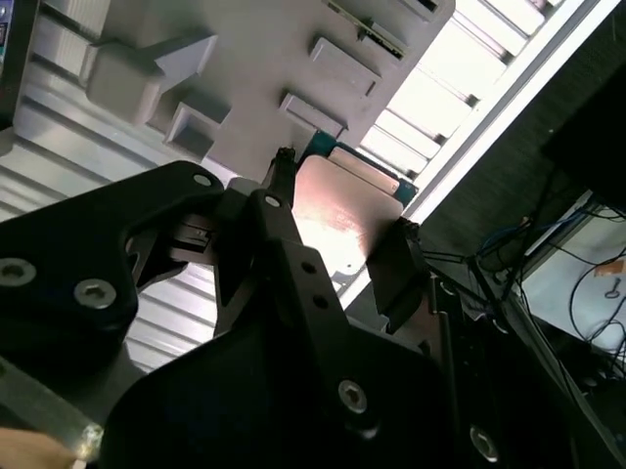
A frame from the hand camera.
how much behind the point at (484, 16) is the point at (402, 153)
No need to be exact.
0.06 metres
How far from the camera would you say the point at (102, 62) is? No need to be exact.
0.17 metres
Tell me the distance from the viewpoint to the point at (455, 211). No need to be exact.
1.34 metres
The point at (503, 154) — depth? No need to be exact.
1.23 metres
